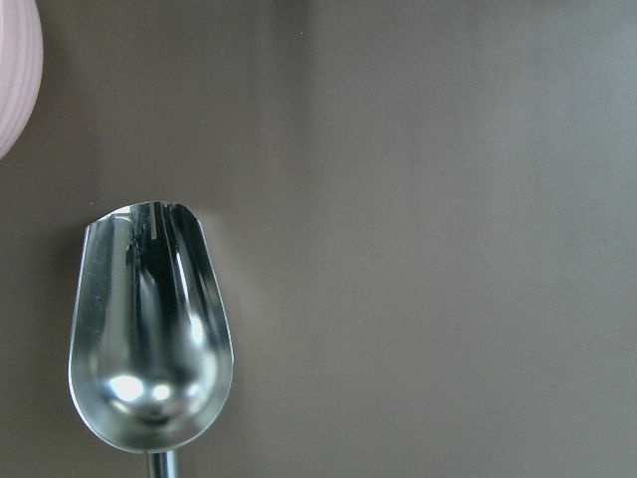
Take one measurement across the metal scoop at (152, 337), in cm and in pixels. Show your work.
Actual span: about 14.8 cm
Edge pixels: (142, 451), (166, 203)
Span in pixels = sqrt((166 - 142)^2 + (451 - 203)^2) = 249 px
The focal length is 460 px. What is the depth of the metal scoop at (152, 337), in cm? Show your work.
Depth = focal length * actual span / span in pixels = 460 * 14.8 / 249 = 27.3 cm
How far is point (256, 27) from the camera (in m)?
0.285
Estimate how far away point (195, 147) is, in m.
0.293
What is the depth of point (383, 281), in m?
0.307
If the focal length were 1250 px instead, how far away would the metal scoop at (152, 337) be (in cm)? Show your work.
Depth = focal length * actual span / span in pixels = 1250 * 14.8 / 249 = 74.3 cm
